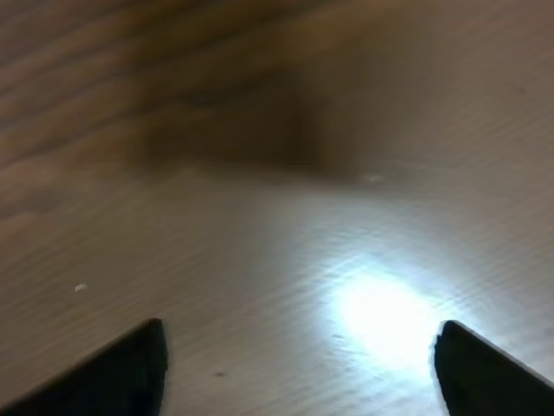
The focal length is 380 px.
- I'd like the distance from the camera to the spot at (14, 224). Answer in a sentence.
- Measured from the camera, the spot at (14, 224) is 16.4 cm away.
- What's the camera depth reading for the spot at (134, 61)? Answer in a sentence.
- The spot at (134, 61) has a depth from the camera of 14.5 cm.
- I want to know how far the spot at (227, 131) is from the camera. Answer in a sentence.
- As far as I can tell, the spot at (227, 131) is 14.9 cm from the camera.
- Checking: how far is the spot at (420, 290) from the spot at (128, 120)? Answer in a sentence.
- Going straight from the spot at (420, 290) to the spot at (128, 120) covers 13.9 cm.
- Guess how far the spot at (420, 290) is from the lens. Answer in a sentence.
- Along the camera's viewing axis, the spot at (420, 290) is 15.8 cm out.
- What's the distance from my viewpoint to the spot at (341, 334)? Answer in a sentence.
- Seen from the camera, the spot at (341, 334) lies at a depth of 16.5 cm.
- Distance, the spot at (89, 313) to the spot at (341, 334)? Answer in a sentence.
- From the spot at (89, 313) to the spot at (341, 334) it is 11.3 cm.
